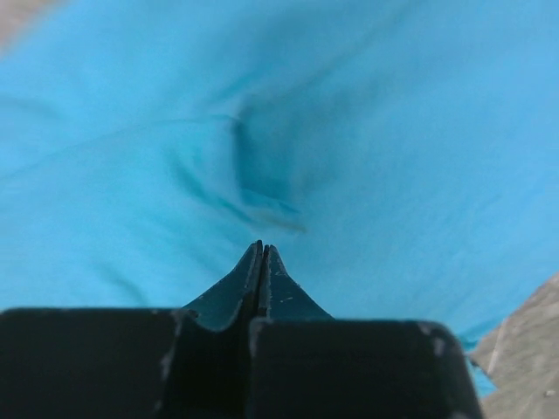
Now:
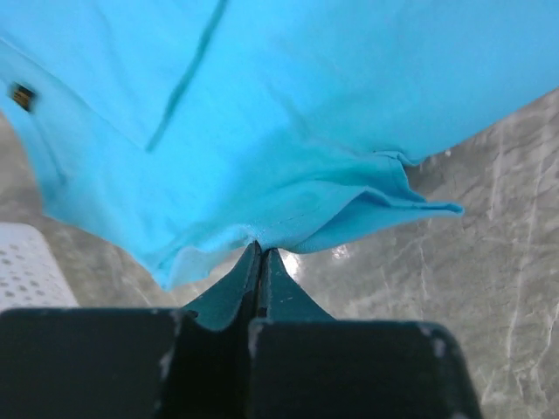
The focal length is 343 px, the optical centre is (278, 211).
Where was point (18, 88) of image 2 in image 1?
out of view
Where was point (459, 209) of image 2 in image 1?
hidden
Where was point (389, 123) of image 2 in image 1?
hidden
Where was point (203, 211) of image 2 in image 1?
hidden
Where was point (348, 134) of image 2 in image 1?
hidden
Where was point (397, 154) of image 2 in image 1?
hidden
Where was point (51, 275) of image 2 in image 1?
out of view
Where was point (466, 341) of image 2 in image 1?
out of view
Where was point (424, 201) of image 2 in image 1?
hidden
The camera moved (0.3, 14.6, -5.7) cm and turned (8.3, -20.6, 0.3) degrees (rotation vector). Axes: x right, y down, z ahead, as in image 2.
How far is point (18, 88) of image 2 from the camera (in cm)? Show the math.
Match in image 1: out of view, so can't triangulate
Depth ≈ 27.6 cm
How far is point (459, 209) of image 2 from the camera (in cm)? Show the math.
Match in image 1: hidden, so can't triangulate
Depth ≈ 25.1 cm
